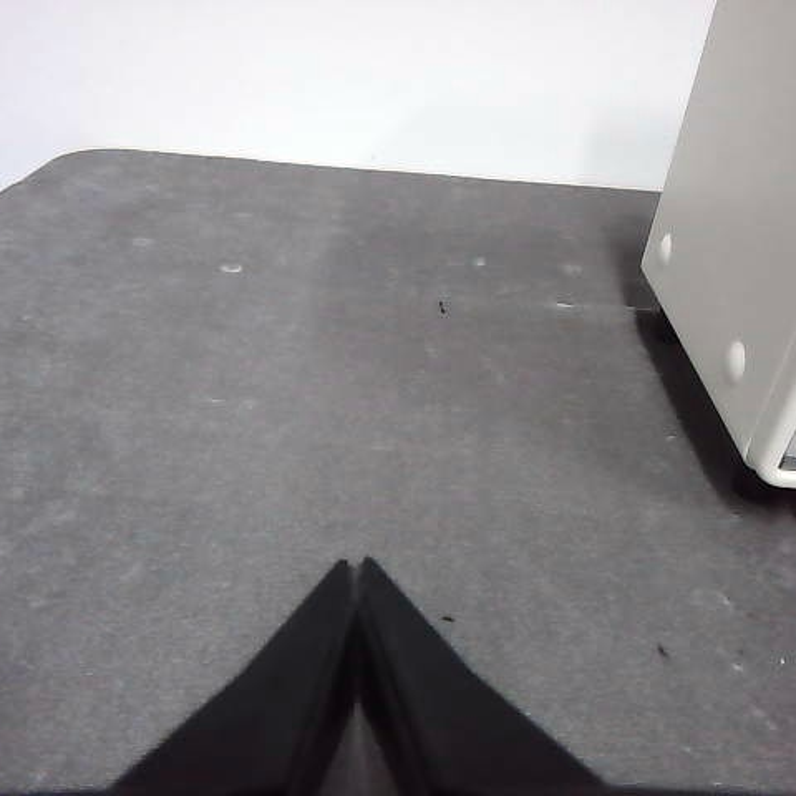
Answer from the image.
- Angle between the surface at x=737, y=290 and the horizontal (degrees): 89
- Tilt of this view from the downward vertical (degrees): 57
